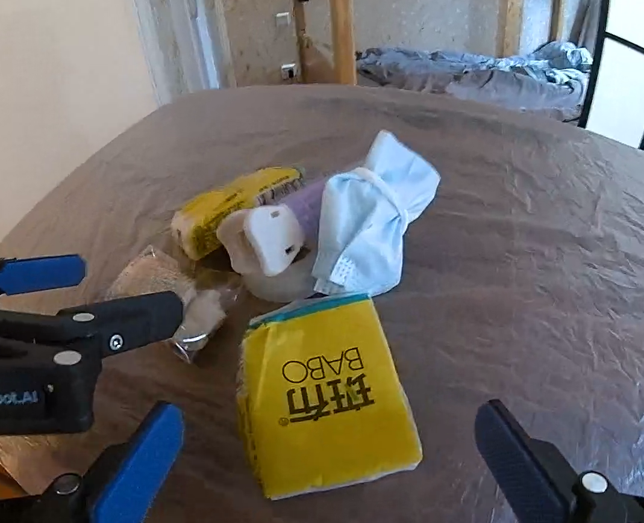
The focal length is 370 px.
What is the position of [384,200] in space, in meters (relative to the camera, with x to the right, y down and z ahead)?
(0.027, -0.027, 0.161)

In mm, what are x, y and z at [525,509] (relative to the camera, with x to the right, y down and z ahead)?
(50, 59, 65)

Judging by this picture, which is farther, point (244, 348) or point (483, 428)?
point (244, 348)

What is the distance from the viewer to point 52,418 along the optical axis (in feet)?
0.22

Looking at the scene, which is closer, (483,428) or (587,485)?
(587,485)

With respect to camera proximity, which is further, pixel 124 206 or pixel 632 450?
pixel 124 206

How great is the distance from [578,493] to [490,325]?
4.41 inches

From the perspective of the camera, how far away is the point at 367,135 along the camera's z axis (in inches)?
12.12

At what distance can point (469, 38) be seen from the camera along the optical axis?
230.1 cm

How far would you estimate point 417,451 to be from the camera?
111 mm

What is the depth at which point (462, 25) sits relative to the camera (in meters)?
2.23

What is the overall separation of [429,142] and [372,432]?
0.25 meters

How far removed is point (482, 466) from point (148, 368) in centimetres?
15.6

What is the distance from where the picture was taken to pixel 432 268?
0.627 feet

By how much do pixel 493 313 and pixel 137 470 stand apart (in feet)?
0.53

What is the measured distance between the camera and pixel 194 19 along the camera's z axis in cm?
103.7

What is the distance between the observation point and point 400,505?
0.11 metres

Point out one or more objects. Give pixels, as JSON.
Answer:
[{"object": "film-covered brown table", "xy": [561, 263]}]
